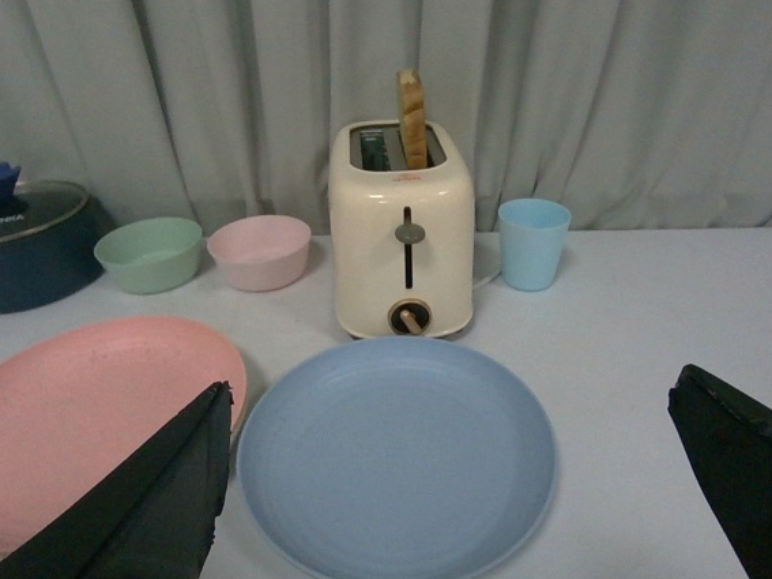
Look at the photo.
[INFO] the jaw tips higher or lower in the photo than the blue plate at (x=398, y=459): Higher
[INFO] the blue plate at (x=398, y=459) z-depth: 407 millimetres
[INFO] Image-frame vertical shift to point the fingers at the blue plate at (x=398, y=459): Down
